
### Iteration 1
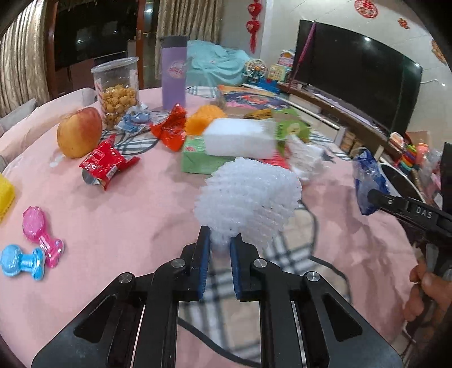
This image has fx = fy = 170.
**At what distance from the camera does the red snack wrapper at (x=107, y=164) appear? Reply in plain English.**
The distance from the camera to the red snack wrapper at (x=107, y=164) is 16.9 centimetres.

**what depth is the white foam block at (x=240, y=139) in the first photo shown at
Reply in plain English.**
The depth at the white foam block at (x=240, y=139) in the first photo shown is 17.0 centimetres.


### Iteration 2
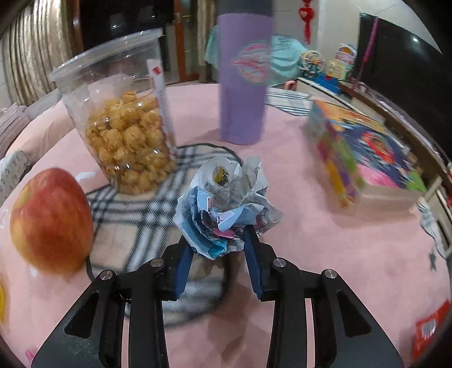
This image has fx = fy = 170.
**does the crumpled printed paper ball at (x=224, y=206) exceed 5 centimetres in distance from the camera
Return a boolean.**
true

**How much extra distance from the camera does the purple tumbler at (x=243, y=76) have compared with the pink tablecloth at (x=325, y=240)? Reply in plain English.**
The front-to-back separation from the pink tablecloth at (x=325, y=240) back to the purple tumbler at (x=243, y=76) is 2.3 centimetres.

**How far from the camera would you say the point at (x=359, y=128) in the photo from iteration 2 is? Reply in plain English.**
In camera coordinates, the point at (x=359, y=128) in the photo from iteration 2 has a depth of 17.2 centimetres.

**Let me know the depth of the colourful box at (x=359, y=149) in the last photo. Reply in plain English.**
The colourful box at (x=359, y=149) in the last photo lies at roughly 14.2 centimetres from the camera.

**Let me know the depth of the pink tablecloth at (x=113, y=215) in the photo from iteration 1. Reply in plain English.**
The pink tablecloth at (x=113, y=215) in the photo from iteration 1 is at a depth of 16.1 centimetres.

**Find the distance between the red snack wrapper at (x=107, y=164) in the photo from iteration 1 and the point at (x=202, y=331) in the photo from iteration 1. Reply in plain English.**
distance from the red snack wrapper at (x=107, y=164) in the photo from iteration 1 to the point at (x=202, y=331) in the photo from iteration 1 is roughly 19.0 centimetres

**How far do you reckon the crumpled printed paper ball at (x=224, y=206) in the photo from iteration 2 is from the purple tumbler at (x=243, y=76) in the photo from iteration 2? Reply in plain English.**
The estimated distance from the purple tumbler at (x=243, y=76) in the photo from iteration 2 to the crumpled printed paper ball at (x=224, y=206) in the photo from iteration 2 is 13.2 centimetres.

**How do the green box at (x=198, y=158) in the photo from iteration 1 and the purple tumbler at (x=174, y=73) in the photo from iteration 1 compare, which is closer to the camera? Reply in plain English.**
Between the green box at (x=198, y=158) in the photo from iteration 1 and the purple tumbler at (x=174, y=73) in the photo from iteration 1, the one closer to the camera is the green box.

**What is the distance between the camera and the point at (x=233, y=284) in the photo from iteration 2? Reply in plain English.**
The depth at the point at (x=233, y=284) in the photo from iteration 2 is 10.5 centimetres.

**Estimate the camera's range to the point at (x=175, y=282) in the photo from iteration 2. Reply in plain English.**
The camera sees the point at (x=175, y=282) in the photo from iteration 2 at a depth of 6.8 centimetres.

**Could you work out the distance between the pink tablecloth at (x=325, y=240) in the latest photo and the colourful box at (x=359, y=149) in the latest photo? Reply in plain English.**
The straight-line distance between the pink tablecloth at (x=325, y=240) in the latest photo and the colourful box at (x=359, y=149) in the latest photo is 10.9 centimetres.

